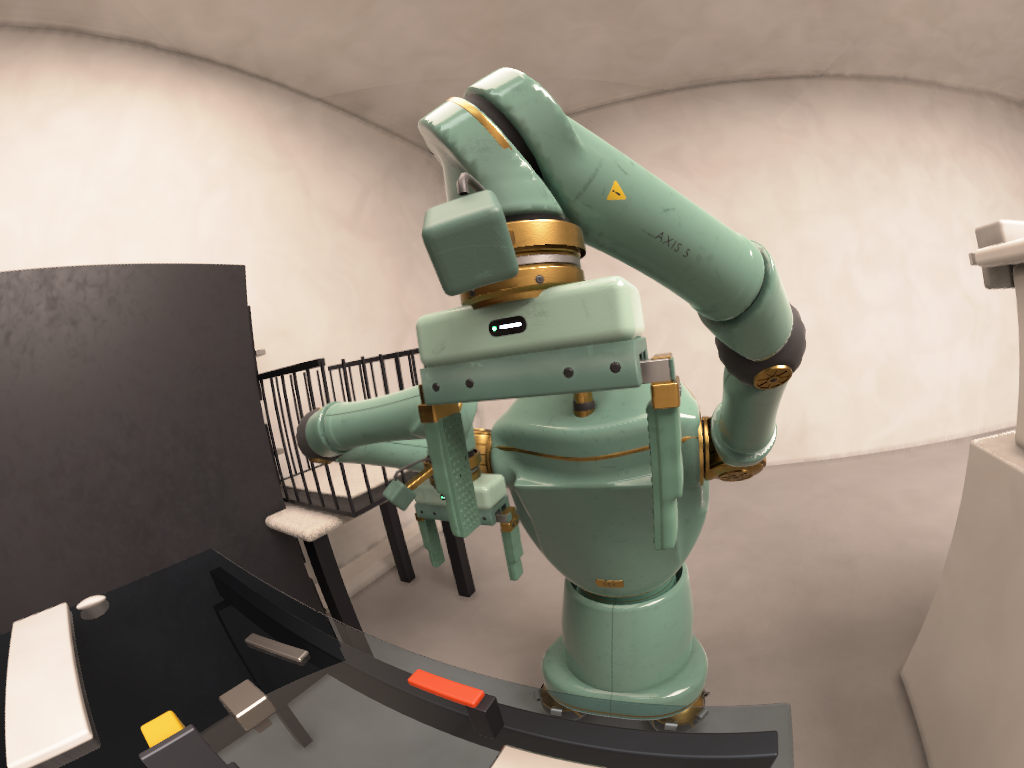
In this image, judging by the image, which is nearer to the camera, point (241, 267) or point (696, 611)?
point (241, 267)

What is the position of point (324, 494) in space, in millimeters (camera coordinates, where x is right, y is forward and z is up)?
(-636, 1191, -375)

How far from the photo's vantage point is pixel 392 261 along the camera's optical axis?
260.4cm

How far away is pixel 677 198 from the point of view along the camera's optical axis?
0.20 m

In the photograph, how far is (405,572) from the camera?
1820 mm

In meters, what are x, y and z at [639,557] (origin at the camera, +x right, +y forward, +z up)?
(0.242, 0.668, -0.329)

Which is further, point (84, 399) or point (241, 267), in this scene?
point (241, 267)

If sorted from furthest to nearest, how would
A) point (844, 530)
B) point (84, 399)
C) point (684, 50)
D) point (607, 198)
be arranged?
point (684, 50), point (844, 530), point (84, 399), point (607, 198)

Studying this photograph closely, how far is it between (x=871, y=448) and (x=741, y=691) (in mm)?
2426

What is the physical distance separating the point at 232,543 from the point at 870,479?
130.09 inches

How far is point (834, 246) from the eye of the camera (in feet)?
6.63

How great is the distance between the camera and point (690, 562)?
161.0 cm

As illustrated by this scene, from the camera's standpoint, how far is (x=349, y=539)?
2030 mm

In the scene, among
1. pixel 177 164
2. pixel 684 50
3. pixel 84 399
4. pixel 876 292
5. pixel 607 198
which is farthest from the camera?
pixel 876 292

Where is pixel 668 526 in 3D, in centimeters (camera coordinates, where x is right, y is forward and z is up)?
(7.5, 17.0, -6.9)

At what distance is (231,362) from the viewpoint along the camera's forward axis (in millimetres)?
1030

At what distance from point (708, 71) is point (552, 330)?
3271 millimetres

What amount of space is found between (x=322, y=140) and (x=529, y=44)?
1447mm

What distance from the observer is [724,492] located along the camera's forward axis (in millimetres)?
2252

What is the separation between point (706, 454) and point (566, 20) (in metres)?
2.44

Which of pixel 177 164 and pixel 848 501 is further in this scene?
pixel 848 501

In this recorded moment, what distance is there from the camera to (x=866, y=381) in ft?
6.71

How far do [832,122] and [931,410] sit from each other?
7.670 ft
